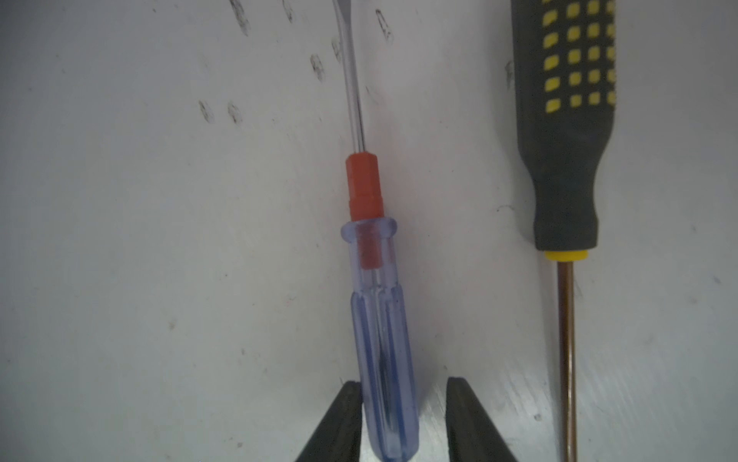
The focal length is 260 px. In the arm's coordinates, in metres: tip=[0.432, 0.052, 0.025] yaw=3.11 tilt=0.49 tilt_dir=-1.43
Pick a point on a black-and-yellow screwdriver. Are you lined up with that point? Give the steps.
Black-and-yellow screwdriver: at (565, 160)
Going straight down, the gripper lands at: (400, 390)
Gap right in the image ≈ 0.053 m
Gap up in the image ≈ 0.075 m
Image right, in the arm's axes = (cos(yaw), sin(yaw)) = (cos(3.11), sin(3.11)) = (-1.000, 0.032)
Image up, in the arm's axes = (-sin(yaw), cos(yaw)) = (-0.032, -1.000)
Move = gap right × image right + gap up × image up = 0.053 × (-1.000, 0.032) + 0.075 × (-0.032, -1.000) = (-0.055, -0.073) m
Goal = tip + move = (0.432, 0.052) + (-0.055, -0.073) = (0.377, -0.021) m
Distance to move = √((-0.055)² + (-0.073)²) = 0.091 m
Lined up (within 0.02 m)? 0.091 ≥ 0.02, so no
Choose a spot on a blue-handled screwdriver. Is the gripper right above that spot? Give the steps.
Blue-handled screwdriver: at (379, 339)
Going straight down, the gripper lands at: (400, 390)
Gap right in the image ≈ -0.007 m
Gap up in the image ≈ 0.019 m
Image right, in the arm's axes = (cos(yaw), sin(yaw)) = (cos(3.11), sin(3.11)) = (-1.000, 0.032)
Image up, in the arm's axes = (-sin(yaw), cos(yaw)) = (-0.032, -1.000)
Move = gap right × image right + gap up × image up = -0.007 × (-1.000, 0.032) + 0.019 × (-0.032, -1.000) = (0.006, -0.019) m
Goal = tip + move = (0.432, 0.052) + (0.006, -0.019) = (0.438, 0.033) m
Distance to move = √(0.006² + (-0.019)²) = 0.01992 m
Lined up (within 0.02 m)? 0.01992 < 0.02, so yes
